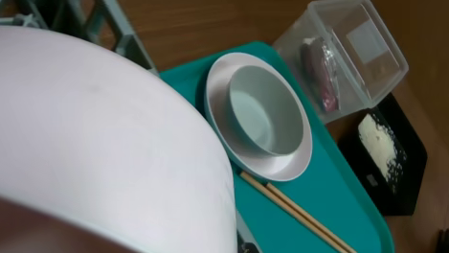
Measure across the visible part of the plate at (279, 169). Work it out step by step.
True span: about 18.3 cm
Opposite edges: (221, 56), (294, 178)
Span in the image = sqrt((294 - 221)^2 + (178 - 56)^2) = 142 px
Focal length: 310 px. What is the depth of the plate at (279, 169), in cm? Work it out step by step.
Distance from the camera = focal length * true span / span in the image = 310 * 18.3 / 142 = 40.0 cm
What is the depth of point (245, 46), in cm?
45.8
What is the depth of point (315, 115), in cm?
51.1
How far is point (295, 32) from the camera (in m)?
0.486
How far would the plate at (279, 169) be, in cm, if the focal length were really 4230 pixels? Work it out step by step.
Distance from the camera = focal length * true span / span in the image = 4230 * 18.3 / 142 = 545.1 cm
